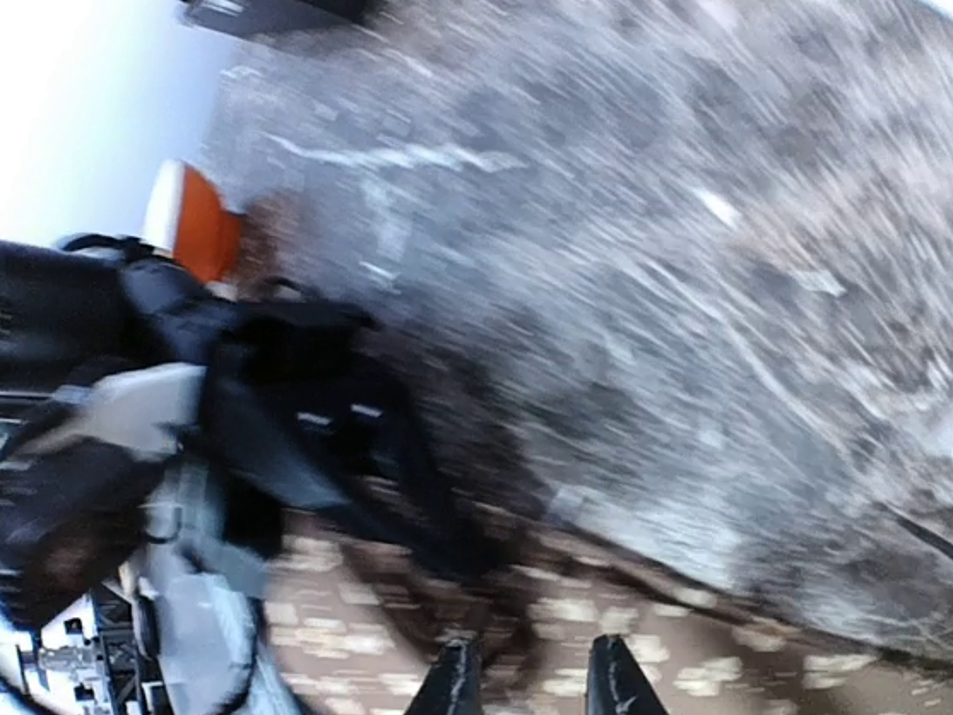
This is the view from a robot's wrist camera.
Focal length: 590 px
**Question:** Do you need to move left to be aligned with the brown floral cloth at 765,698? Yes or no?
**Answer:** No.

